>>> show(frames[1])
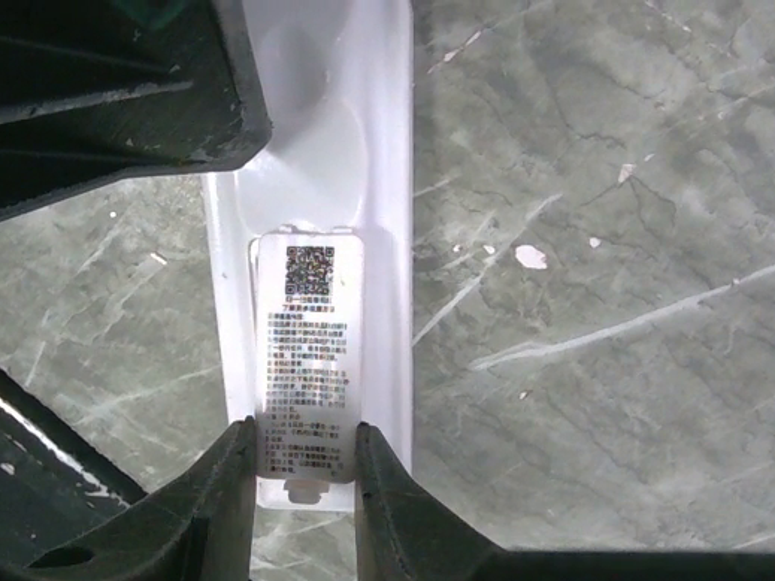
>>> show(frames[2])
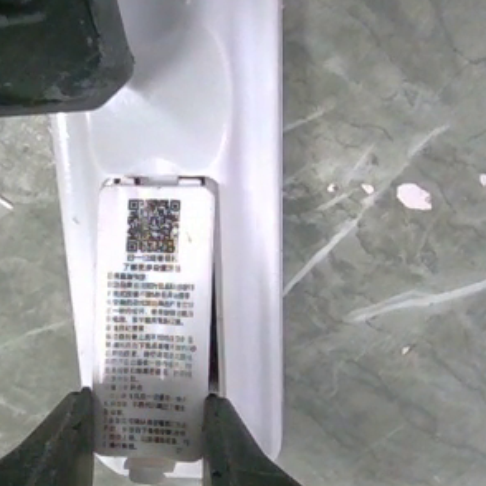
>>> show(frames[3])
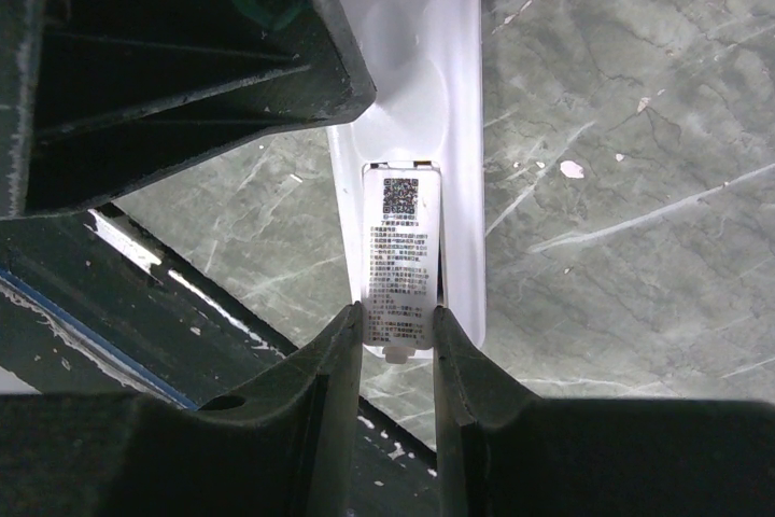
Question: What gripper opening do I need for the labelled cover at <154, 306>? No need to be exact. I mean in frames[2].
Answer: 23 millimeters.

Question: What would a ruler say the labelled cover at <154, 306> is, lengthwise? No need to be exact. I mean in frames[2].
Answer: 56 millimeters.

